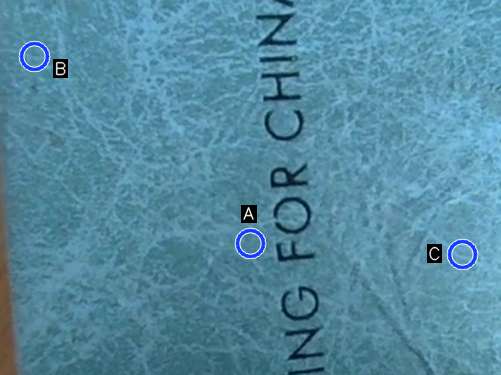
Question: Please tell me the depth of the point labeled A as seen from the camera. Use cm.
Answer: 7.0

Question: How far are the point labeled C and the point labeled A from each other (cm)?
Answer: 2.7

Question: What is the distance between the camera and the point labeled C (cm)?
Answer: 7.2

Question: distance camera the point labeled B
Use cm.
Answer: 6.9

